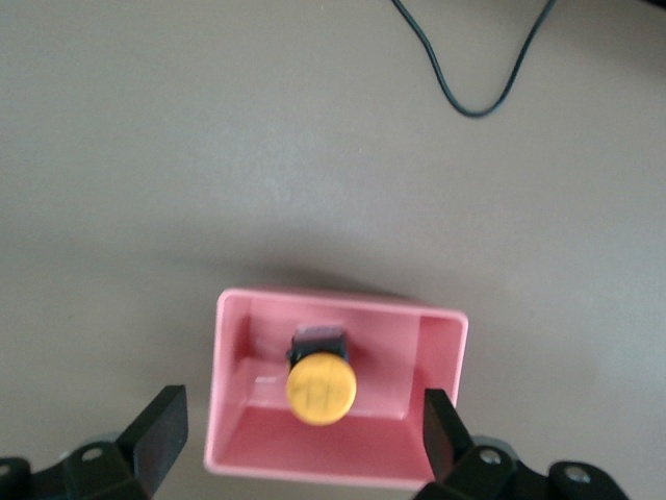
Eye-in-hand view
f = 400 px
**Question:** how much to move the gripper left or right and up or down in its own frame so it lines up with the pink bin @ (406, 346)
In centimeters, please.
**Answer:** It's 6.6 centimeters to the right and 2.8 centimeters down in the gripper's frame.

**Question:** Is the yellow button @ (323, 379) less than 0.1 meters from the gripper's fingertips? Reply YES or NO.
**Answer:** YES

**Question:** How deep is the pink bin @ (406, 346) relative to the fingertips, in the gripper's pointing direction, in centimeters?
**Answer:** About 13.8 centimeters along the axis.

